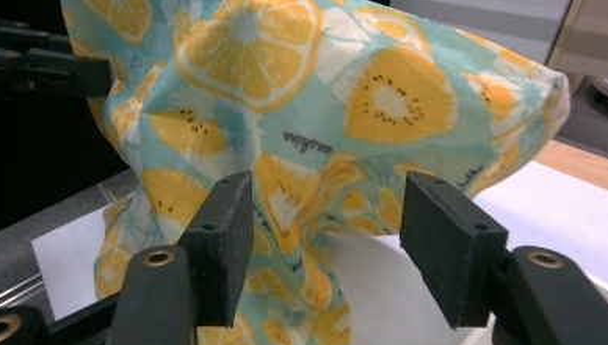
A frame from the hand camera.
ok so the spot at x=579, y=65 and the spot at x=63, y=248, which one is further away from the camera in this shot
The spot at x=579, y=65 is the farther one.
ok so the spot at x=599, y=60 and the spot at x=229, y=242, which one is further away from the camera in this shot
The spot at x=599, y=60 is the farther one.
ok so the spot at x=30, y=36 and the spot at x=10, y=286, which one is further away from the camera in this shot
The spot at x=10, y=286 is the farther one.
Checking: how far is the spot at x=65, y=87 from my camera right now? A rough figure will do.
Close to 0.22 meters.
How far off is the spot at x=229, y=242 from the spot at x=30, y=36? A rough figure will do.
Just about 0.25 meters.
